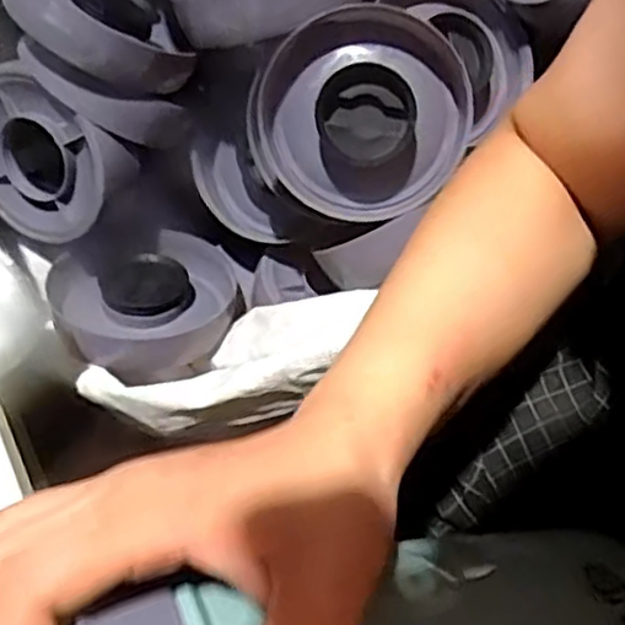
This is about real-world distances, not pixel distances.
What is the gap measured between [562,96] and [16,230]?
0.54m

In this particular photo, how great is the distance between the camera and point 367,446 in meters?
0.27

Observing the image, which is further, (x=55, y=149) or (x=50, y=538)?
(x=55, y=149)

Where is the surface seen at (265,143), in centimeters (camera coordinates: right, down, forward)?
(-3.7, -13.7, 62.4)

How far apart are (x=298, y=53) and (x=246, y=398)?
0.877ft

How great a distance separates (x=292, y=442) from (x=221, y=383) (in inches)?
13.62

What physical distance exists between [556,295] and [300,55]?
0.31 metres

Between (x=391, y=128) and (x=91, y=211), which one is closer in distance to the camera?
(x=391, y=128)

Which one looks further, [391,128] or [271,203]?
[271,203]

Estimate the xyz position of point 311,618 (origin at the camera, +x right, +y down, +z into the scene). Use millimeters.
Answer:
(0, 91, 236)

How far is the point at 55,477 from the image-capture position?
0.64m

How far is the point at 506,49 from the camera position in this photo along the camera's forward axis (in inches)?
27.67

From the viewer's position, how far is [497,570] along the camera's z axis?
369 mm

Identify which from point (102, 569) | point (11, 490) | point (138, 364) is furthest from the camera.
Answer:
point (138, 364)

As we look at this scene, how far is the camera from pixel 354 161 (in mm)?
601

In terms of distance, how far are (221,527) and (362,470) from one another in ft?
0.17

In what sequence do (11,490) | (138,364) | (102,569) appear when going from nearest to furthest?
(102,569) → (11,490) → (138,364)

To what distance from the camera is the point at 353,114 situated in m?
0.60

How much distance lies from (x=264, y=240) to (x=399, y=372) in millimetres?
418

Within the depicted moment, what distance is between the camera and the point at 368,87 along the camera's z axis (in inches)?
23.08

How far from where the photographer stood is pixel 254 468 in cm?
25.6

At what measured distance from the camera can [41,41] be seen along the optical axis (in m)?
0.60

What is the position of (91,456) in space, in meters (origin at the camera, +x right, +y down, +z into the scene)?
(-0.179, 0.116, 0.653)
